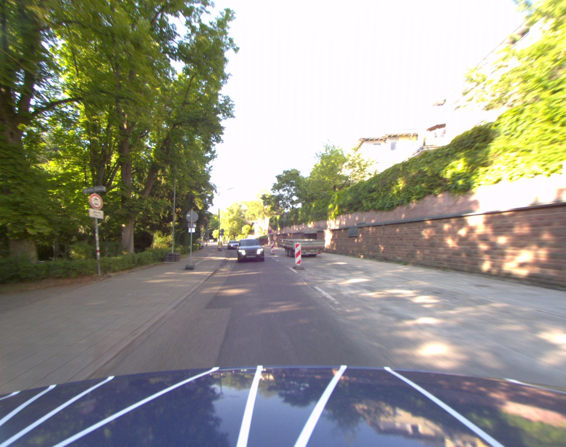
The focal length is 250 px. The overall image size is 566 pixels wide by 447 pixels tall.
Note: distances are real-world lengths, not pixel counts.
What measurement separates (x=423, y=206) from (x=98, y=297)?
14665 millimetres

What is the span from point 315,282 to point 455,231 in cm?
623

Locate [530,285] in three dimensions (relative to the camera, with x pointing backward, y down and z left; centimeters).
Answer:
(-794, 186, -725)

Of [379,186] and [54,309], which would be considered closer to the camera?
[54,309]

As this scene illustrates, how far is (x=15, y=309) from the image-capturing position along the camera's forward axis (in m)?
5.19

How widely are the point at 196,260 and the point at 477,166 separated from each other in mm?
16670

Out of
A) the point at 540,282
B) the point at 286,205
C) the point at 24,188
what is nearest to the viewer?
the point at 540,282

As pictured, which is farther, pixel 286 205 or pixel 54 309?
pixel 286 205

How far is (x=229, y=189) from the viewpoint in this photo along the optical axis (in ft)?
111

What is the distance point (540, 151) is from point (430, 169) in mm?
4547

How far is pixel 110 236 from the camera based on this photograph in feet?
64.3

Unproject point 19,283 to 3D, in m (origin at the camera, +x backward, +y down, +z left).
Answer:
(-8.04, 2.18, 9.66)

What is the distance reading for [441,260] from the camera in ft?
37.2

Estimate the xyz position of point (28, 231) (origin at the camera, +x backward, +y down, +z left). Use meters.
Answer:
(-8.97, 0.32, 10.19)

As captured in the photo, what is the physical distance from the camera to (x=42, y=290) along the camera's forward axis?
7604mm

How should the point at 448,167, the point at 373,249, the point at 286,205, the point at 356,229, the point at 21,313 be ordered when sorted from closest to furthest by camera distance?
the point at 21,313 < the point at 448,167 < the point at 373,249 < the point at 356,229 < the point at 286,205

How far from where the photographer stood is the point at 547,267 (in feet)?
24.8

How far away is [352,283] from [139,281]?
7.87 m

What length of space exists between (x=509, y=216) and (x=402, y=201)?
653 centimetres

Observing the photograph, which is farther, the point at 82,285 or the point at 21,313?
the point at 82,285

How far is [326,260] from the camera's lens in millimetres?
17532

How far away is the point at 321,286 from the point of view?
27.5 ft

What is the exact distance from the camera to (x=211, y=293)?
7481 millimetres
